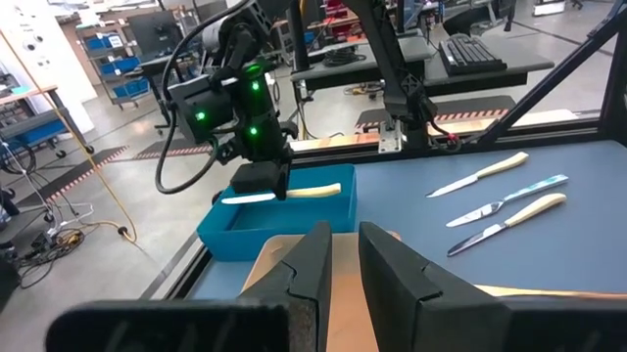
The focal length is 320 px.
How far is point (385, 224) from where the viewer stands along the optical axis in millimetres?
527

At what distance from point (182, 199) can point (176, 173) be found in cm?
63.0

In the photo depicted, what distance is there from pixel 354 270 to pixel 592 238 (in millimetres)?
315

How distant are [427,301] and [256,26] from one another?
0.415 metres

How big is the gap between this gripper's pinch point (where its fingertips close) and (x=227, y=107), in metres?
0.346

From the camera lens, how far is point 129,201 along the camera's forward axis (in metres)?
2.844

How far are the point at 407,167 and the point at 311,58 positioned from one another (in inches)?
26.34

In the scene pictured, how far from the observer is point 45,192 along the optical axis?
3445mm

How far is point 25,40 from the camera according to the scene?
4154 millimetres

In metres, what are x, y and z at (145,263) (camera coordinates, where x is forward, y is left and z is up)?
(2.023, 1.096, -0.544)

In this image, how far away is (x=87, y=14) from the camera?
469.0cm

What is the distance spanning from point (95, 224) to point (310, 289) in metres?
3.156

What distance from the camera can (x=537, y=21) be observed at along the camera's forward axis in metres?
3.827

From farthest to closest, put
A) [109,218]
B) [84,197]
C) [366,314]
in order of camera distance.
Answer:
1. [84,197]
2. [109,218]
3. [366,314]

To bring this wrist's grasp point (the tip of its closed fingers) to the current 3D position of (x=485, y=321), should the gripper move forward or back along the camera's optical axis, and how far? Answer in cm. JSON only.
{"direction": "back", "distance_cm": 6.9}

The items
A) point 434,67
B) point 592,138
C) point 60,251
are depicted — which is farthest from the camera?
point 60,251

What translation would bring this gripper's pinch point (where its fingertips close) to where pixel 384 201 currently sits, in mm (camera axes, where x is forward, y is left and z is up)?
(473, -115, -23)

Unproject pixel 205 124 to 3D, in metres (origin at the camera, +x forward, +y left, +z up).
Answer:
(0.403, 0.141, 0.069)

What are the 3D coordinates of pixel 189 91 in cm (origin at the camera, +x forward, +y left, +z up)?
(38.7, 15.5, 10.7)

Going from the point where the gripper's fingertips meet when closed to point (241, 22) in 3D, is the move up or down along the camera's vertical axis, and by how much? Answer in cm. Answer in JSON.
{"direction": "up", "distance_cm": 21.2}

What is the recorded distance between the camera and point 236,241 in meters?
0.496

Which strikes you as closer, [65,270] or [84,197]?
[65,270]

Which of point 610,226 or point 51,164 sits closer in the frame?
point 610,226

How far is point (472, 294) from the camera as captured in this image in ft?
0.195

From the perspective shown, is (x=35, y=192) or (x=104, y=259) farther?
(x=35, y=192)

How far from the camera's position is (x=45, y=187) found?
11.655 ft

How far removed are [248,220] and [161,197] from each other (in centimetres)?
249.9
